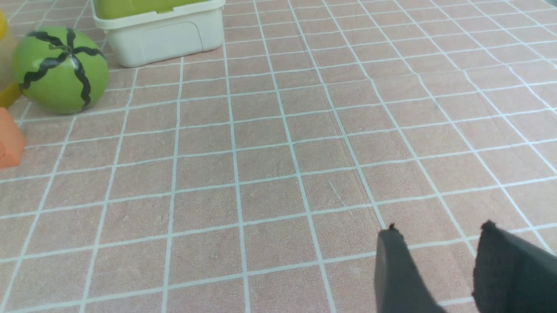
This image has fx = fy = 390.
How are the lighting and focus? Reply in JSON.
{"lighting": "bright and fairly even", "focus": "tiles mostly sharp, gripper blurry"}
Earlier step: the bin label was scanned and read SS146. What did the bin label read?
It read SS146.
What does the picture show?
A mostly empty tiled surface with a striped green ball-like object and a green and white container at the top left, and dark gripper fingers at the bottom right.
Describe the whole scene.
A surface of pinkish-beige tiles with pale grout lines fills most of the view. At the top left are a round green object with dark stripes, a white container with green in it, and partly visible yellow and orange items. Two dark, blurry gripper fingers reach in at the bottom right.
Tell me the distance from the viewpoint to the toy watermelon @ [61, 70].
33 centimetres
